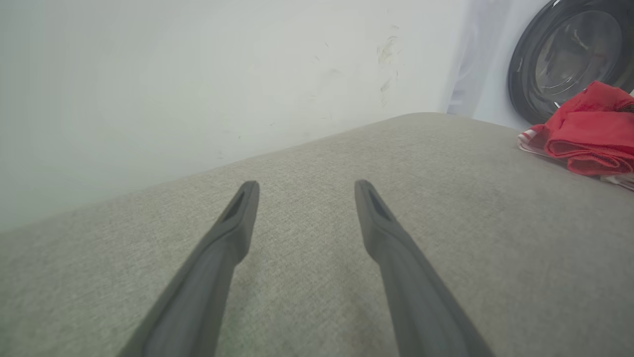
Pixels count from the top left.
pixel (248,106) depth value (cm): 43.0
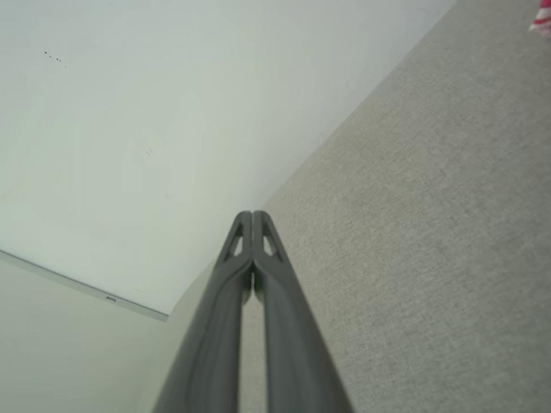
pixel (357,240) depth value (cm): 26.2
